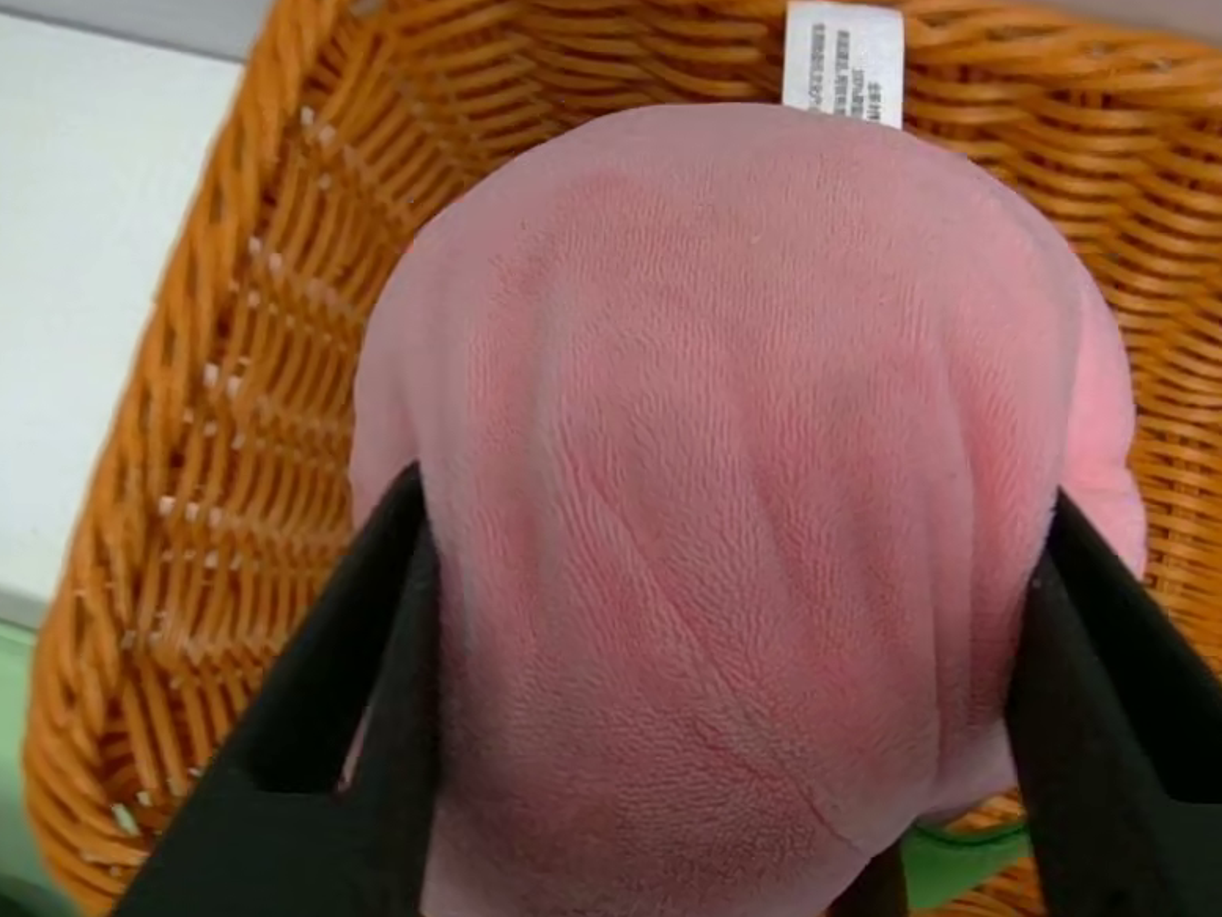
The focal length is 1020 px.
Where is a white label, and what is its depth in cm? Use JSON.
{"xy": [842, 40], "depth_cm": 17.9}
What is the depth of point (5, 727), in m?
0.268
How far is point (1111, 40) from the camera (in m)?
0.175
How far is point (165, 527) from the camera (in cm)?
18.9
